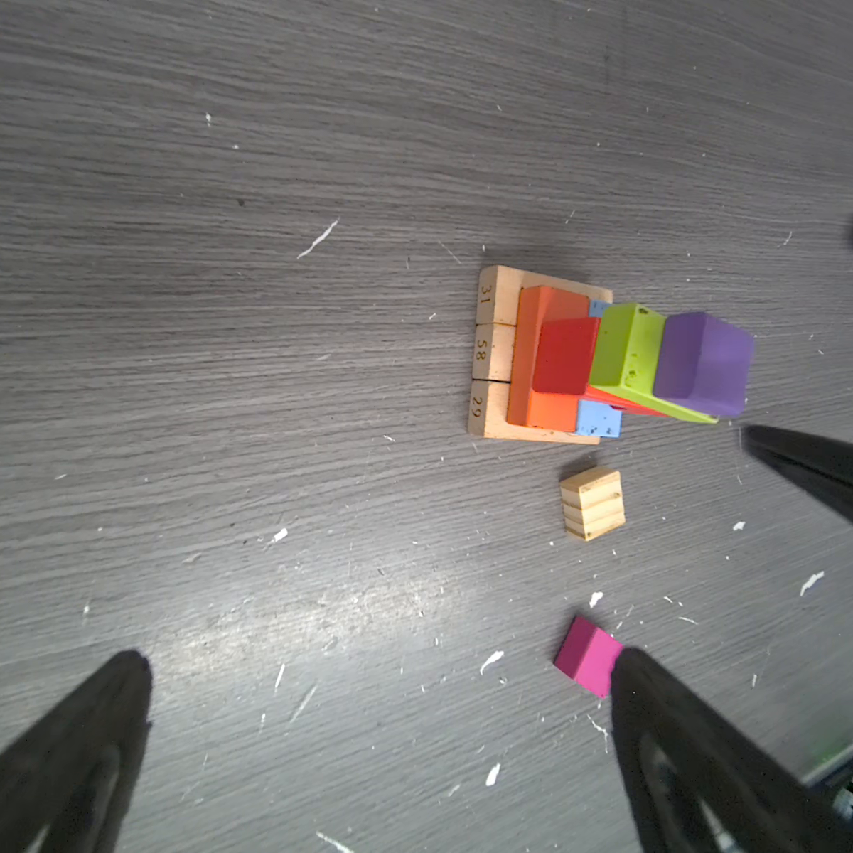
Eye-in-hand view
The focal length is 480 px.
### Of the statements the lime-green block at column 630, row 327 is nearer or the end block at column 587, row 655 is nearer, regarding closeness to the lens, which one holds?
the lime-green block is nearer

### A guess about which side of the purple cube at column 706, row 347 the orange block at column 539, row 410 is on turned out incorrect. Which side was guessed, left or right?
right

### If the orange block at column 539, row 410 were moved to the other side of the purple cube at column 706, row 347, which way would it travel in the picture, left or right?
right

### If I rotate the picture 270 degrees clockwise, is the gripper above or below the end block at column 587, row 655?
below

